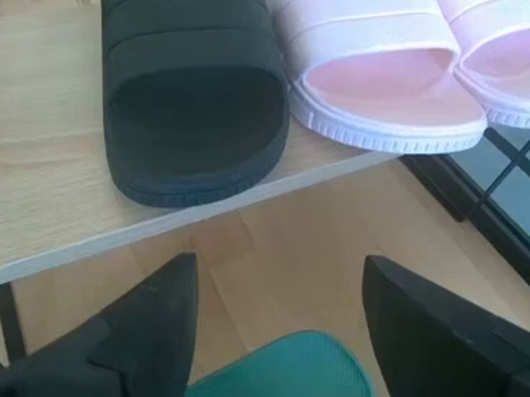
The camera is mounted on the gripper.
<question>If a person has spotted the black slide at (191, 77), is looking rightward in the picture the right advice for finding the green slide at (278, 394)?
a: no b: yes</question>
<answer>b</answer>
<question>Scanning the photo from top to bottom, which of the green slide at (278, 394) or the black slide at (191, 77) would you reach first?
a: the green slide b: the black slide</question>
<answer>b</answer>
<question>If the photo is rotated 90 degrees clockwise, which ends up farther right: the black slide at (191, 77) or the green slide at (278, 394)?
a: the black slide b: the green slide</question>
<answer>a</answer>
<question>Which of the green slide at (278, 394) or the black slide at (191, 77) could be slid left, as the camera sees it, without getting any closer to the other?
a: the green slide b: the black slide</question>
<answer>b</answer>
